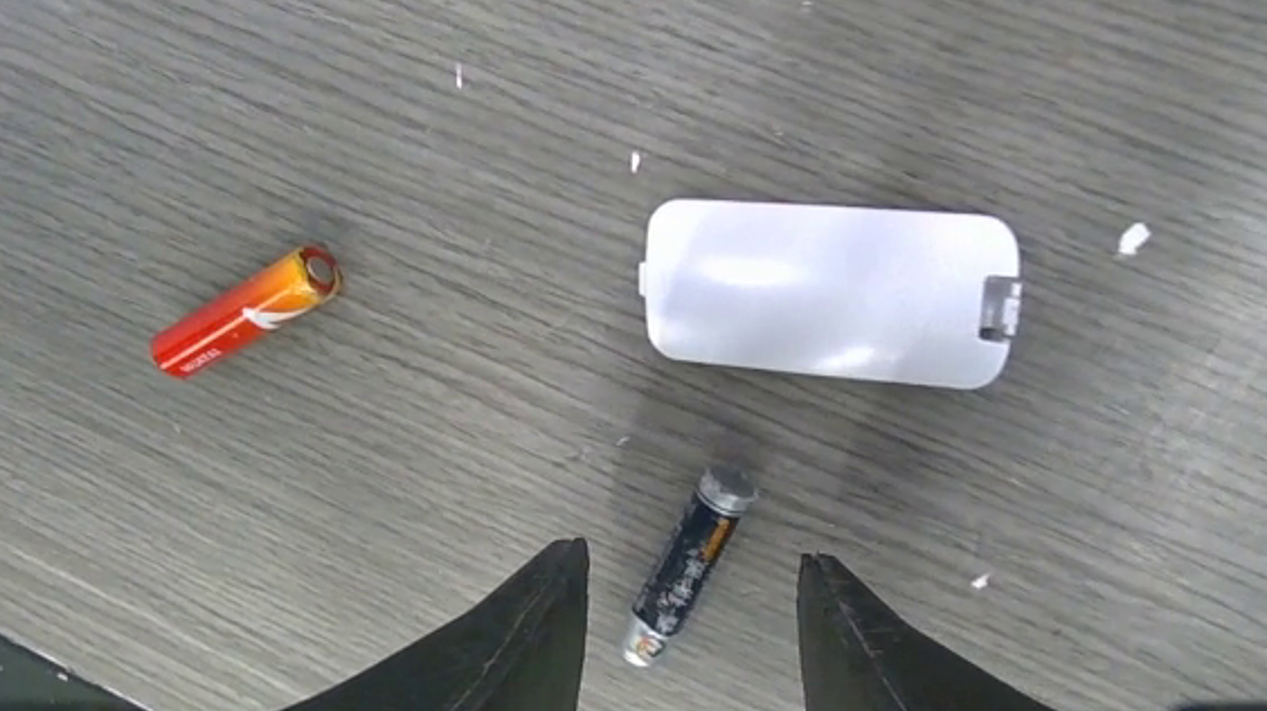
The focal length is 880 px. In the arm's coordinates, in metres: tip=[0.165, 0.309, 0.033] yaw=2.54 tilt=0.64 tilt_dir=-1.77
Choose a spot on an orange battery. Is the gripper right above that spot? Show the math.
Orange battery: pixel (304, 280)
Going straight down, the gripper lands at: (704, 551)
Error right in the picture ≈ -0.074 m
Error up in the picture ≈ 0.046 m
Picture right, in the arm's axes = (cos(yaw), sin(yaw)) = (cos(2.54), sin(2.54)) = (-0.824, 0.566)
Picture up, in the arm's axes = (-sin(yaw), cos(yaw)) = (-0.566, -0.824)
Move = error right × picture right + error up × picture up = -0.074 × (-0.824, 0.566) + 0.046 × (-0.566, -0.824) = (0.035, -0.080) m
Goal = tip + move = (0.165, 0.309) + (0.035, -0.080) = (0.200, 0.229) m
Distance to move = √(0.035² + (-0.080)²) = 0.087 m
Lined up (within 0.02 m)? 0.087 ≥ 0.02, so no
